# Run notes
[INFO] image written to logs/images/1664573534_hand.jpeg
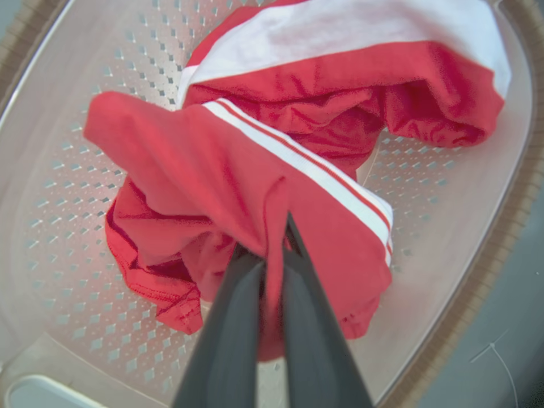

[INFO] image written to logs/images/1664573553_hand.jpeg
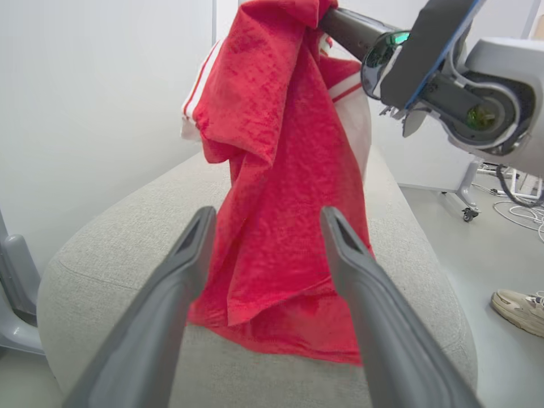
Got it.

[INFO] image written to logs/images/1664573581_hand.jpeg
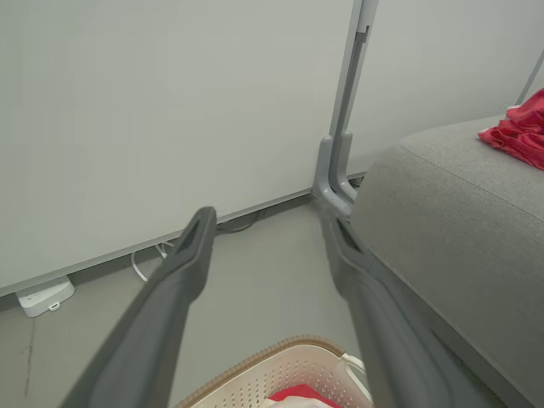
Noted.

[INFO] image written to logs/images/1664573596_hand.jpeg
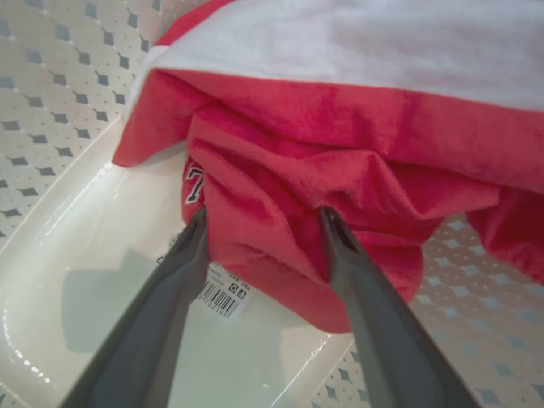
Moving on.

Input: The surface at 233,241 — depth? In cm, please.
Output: About 9.8 centimeters
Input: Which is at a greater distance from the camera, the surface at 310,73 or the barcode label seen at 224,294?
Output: The barcode label seen at 224,294
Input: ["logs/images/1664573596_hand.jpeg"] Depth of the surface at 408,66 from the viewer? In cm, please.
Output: About 7.2 centimeters
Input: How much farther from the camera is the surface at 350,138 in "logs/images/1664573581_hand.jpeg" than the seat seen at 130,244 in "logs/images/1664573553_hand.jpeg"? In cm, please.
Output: 44.4 centimeters
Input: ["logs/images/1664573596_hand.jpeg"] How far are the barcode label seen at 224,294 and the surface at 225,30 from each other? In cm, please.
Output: About 13.8 centimeters
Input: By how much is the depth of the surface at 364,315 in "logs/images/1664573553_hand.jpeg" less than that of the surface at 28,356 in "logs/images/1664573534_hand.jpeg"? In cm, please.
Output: 7.3 centimeters
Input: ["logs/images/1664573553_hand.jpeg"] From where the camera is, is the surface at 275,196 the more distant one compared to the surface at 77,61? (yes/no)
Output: No
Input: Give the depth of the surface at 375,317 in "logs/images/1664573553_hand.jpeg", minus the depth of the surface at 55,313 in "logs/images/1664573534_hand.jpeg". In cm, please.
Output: -10.2 centimeters
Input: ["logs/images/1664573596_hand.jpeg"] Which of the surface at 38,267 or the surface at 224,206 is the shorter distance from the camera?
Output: The surface at 224,206
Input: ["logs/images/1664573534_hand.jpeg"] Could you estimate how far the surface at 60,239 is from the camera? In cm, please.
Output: About 18.8 centimeters
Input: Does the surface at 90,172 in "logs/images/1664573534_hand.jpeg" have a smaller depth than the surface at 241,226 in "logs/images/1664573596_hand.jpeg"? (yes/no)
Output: No
